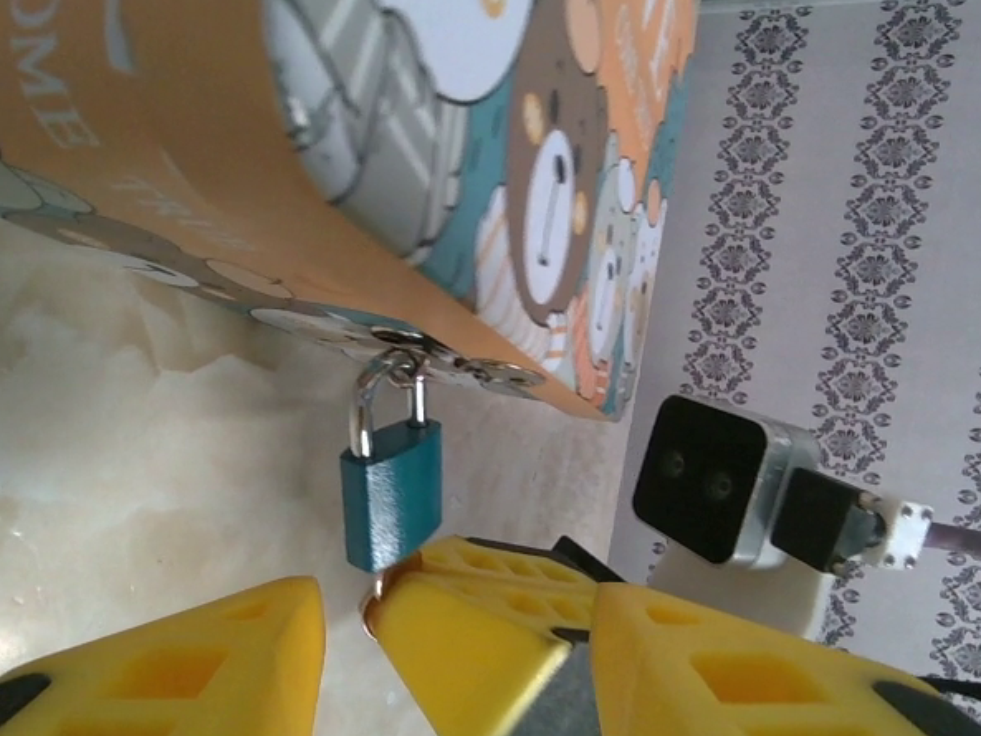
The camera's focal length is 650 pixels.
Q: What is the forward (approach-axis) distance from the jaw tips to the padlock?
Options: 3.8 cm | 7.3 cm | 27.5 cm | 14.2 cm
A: 3.8 cm
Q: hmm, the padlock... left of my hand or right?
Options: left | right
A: left
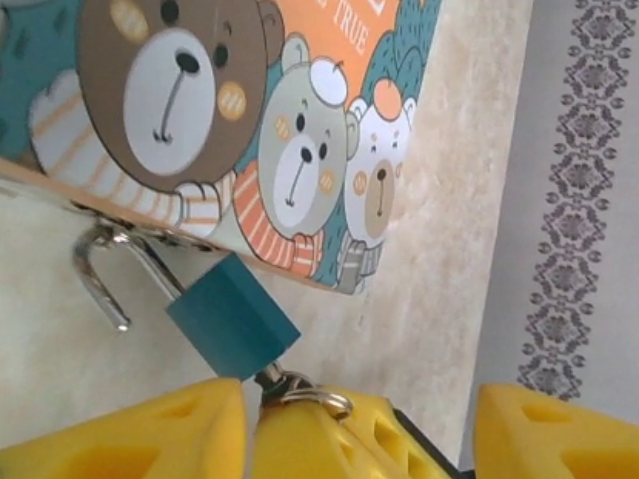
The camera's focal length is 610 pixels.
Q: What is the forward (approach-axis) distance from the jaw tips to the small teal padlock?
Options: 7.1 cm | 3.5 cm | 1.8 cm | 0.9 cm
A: 3.5 cm
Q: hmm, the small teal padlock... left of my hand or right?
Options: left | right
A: left
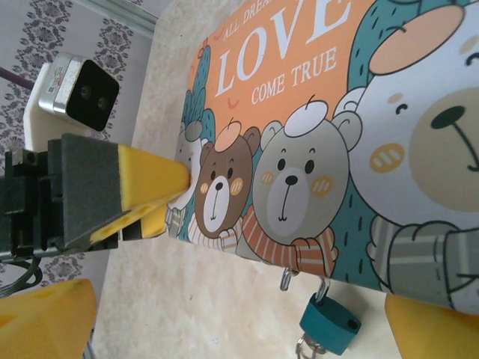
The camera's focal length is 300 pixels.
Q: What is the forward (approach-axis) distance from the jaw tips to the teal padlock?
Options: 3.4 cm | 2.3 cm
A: 2.3 cm
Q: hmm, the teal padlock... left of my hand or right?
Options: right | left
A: right
